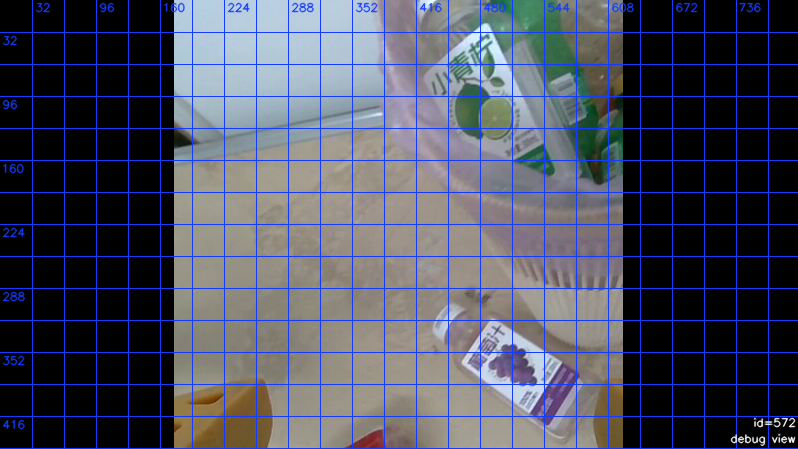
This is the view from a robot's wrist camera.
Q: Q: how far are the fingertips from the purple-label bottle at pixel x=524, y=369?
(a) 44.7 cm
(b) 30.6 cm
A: b
